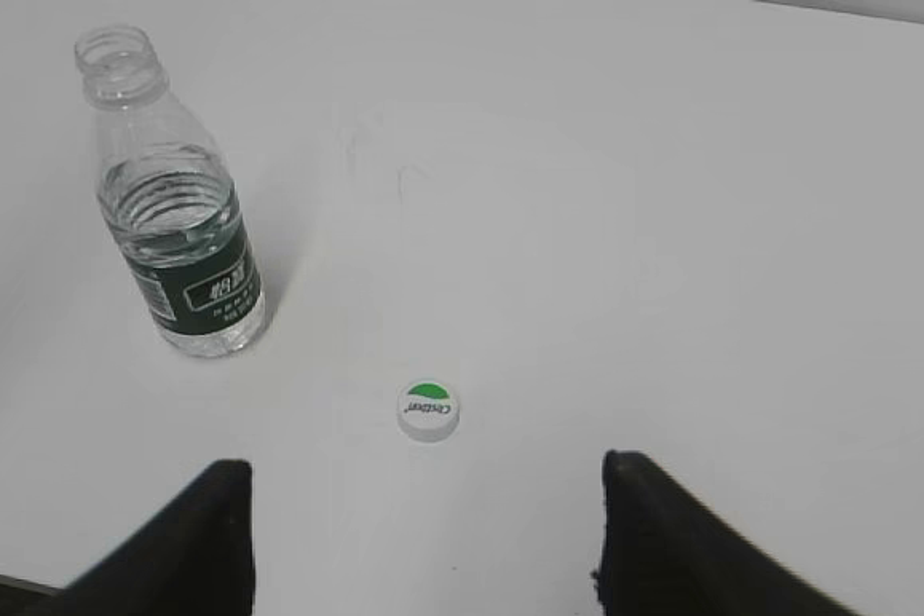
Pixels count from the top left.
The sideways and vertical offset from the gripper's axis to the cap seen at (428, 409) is 0.1 inches to the right and 4.6 inches down.
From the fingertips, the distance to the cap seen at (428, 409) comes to 10.7 inches.
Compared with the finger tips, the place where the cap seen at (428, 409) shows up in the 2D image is higher.
